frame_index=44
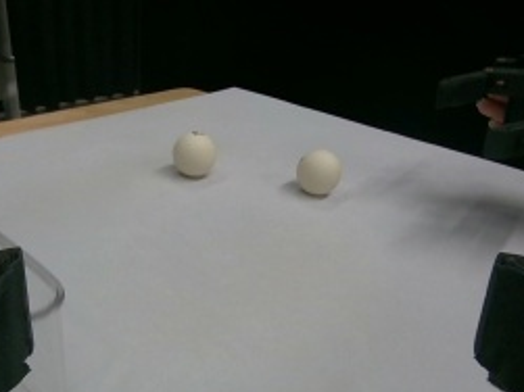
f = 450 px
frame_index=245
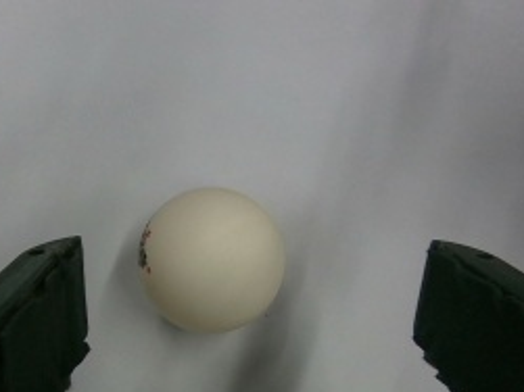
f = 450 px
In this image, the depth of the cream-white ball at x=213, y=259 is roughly 10.8 cm.
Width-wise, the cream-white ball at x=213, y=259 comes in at 3.7 cm.
